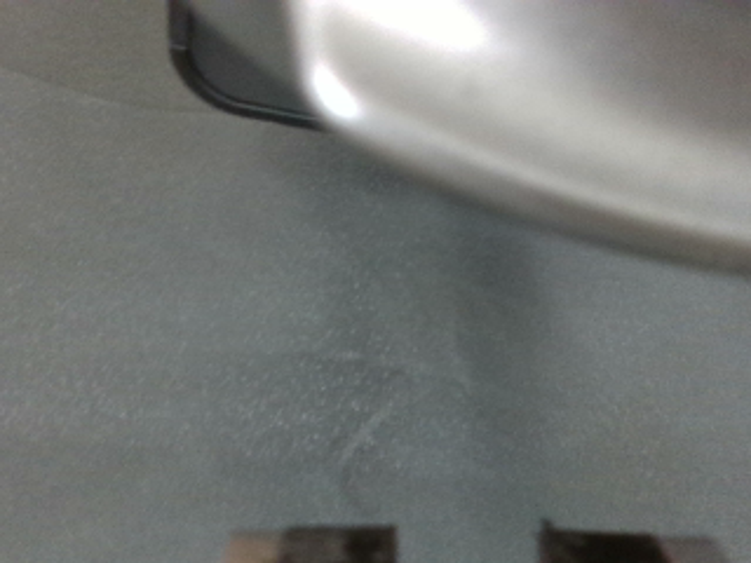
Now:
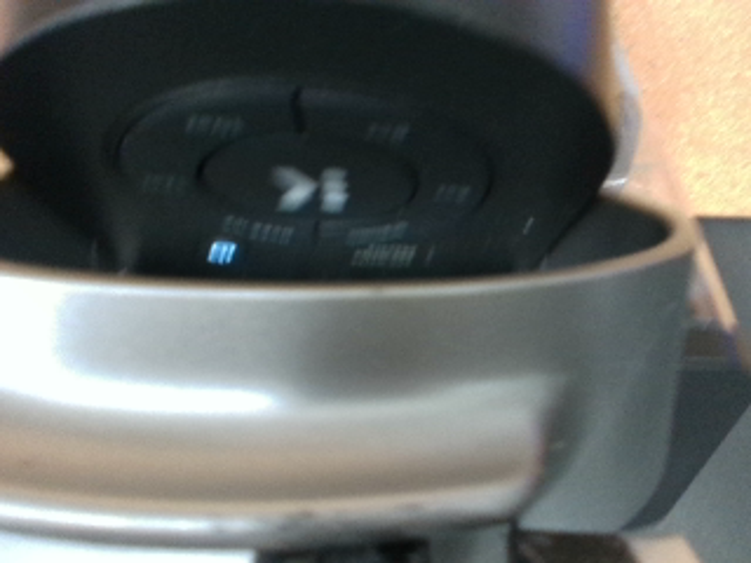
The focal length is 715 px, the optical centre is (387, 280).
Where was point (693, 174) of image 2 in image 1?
out of view
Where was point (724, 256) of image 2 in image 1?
out of view
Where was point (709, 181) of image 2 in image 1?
out of view
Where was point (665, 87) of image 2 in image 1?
out of view
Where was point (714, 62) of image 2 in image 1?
out of view
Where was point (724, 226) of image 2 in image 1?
out of view
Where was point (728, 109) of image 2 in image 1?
out of view
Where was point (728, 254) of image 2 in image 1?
out of view
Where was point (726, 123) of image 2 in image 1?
out of view
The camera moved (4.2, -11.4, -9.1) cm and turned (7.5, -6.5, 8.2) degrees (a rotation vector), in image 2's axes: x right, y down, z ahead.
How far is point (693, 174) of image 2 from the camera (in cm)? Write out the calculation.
In image 1: out of view, so can't triangulate
Estimated depth ~ 55.3 cm
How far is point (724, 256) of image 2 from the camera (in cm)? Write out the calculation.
In image 1: out of view, so can't triangulate
Estimated depth ~ 56.3 cm
